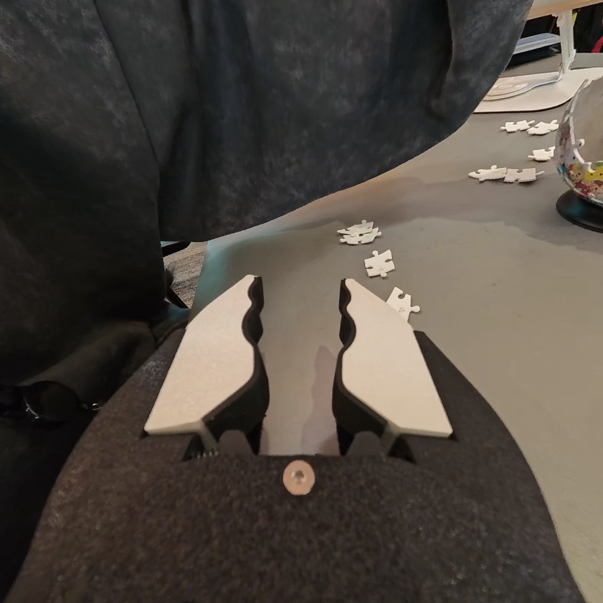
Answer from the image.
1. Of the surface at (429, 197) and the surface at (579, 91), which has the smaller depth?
The surface at (579, 91)
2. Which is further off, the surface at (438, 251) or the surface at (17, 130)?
The surface at (438, 251)
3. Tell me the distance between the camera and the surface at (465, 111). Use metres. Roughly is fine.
0.21 metres
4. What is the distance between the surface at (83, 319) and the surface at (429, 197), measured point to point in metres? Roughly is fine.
0.38 metres
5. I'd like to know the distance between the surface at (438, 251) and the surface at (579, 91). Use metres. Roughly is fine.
0.13 metres
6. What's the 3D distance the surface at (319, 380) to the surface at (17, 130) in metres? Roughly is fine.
0.23 metres
